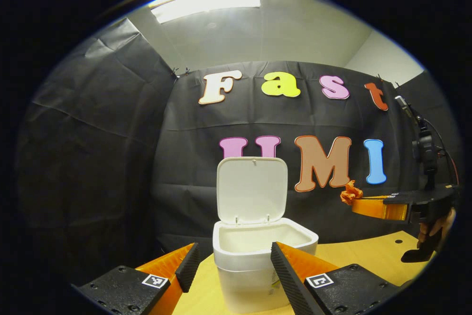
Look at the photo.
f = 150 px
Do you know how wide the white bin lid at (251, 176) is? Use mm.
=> 188 millimeters
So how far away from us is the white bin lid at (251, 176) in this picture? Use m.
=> 0.379 meters
